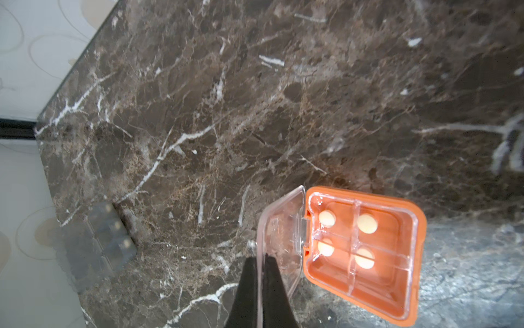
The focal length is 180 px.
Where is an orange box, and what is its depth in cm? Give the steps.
Pixel: (363, 261)
Opposite edges: (333, 293), (350, 191)
Span in the image = √((350 − 333)² + (293 − 191)²) = 103 px
Actual span ≈ 6.8 cm
Distance = focal length × actual span / span in the image = 180 × 6.8 / 103 = 11.9 cm
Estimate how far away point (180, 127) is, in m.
0.213
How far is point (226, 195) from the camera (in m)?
0.193
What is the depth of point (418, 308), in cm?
13.2
